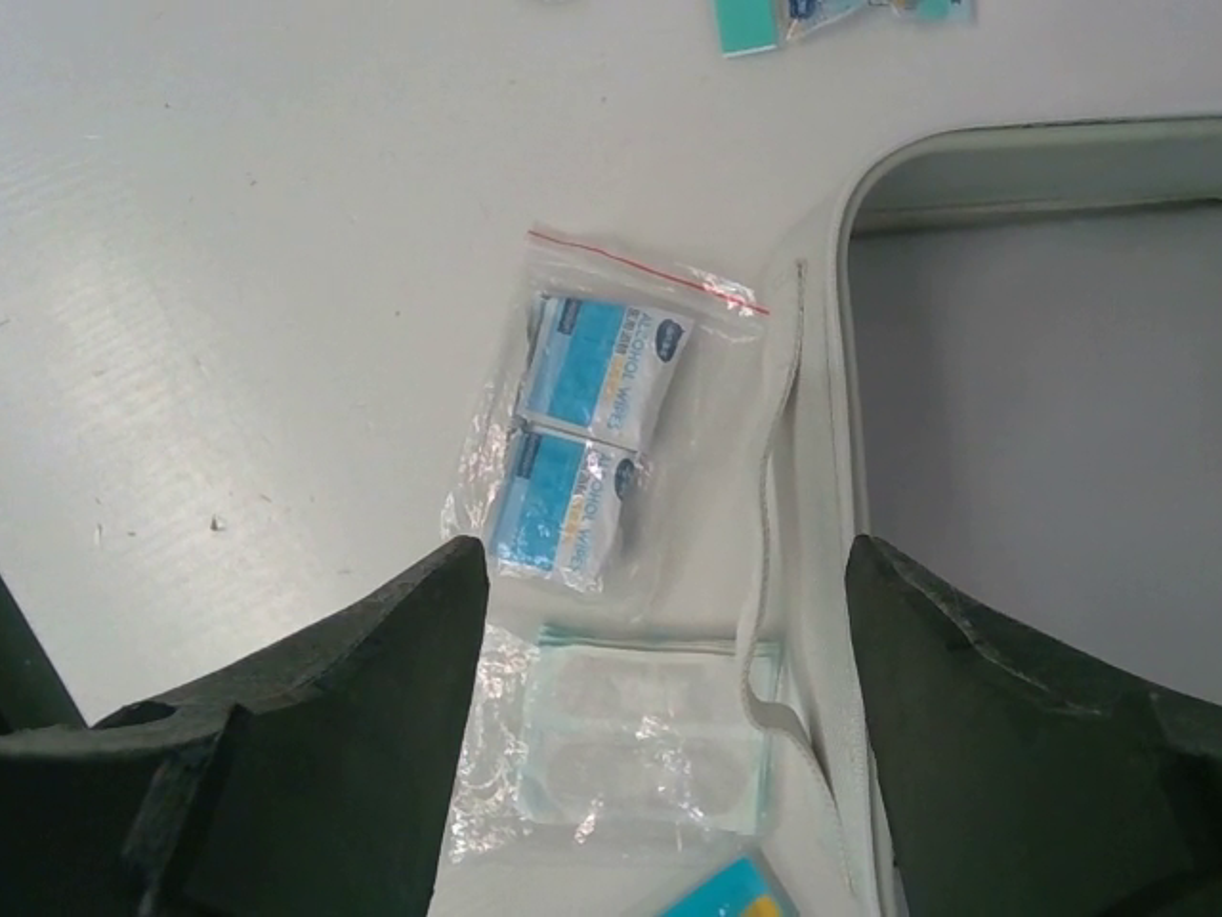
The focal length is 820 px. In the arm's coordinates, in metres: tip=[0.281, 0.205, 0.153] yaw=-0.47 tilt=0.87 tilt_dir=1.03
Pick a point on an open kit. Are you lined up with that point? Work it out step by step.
Open kit: pixel (1081, 149)
Where the gripper would land, going straight down: (634, 498)
Offset right in the image ≈ 0.129 m
Offset up in the image ≈ 0.105 m
Image right, in the arm's axes = (cos(yaw), sin(yaw)) = (cos(-0.47), sin(-0.47)) = (0.892, -0.453)
Image up, in the arm's axes = (-sin(yaw), cos(yaw)) = (0.453, 0.892)
Move = offset right × image right + offset up × image up = 0.129 × (0.892, -0.453) + 0.105 × (0.453, 0.892) = (0.163, 0.035) m
New position = tip + move = (0.281, 0.205) + (0.163, 0.035) = (0.444, 0.240) m
Distance to move = √(0.163² + 0.035²) = 0.167 m
Lined up (within 0.02 m)? 0.167 ≥ 0.02, so no
